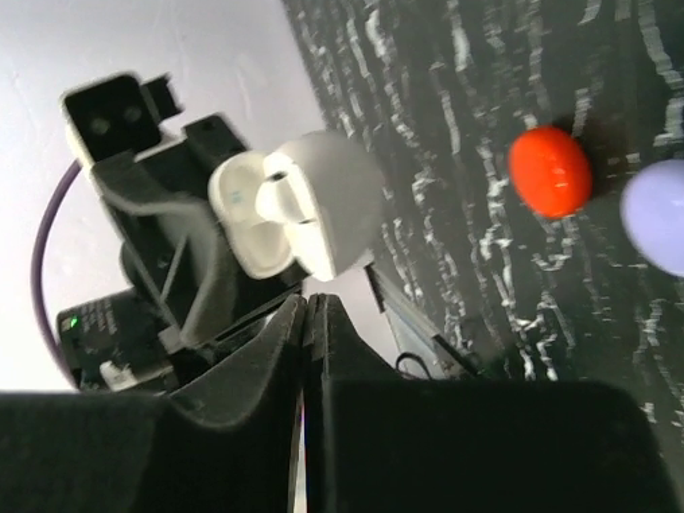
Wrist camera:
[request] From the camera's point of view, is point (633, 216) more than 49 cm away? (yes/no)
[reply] no
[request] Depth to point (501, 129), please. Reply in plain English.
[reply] Along the camera's viewing axis, point (501, 129) is 32.3 cm out.
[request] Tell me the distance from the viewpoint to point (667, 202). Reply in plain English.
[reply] The distance from the camera to point (667, 202) is 19.9 cm.
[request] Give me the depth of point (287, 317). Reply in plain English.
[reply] Relative to the camera, point (287, 317) sits at a depth of 11.9 cm.
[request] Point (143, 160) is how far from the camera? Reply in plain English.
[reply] From the lens, point (143, 160) is about 26.3 cm away.
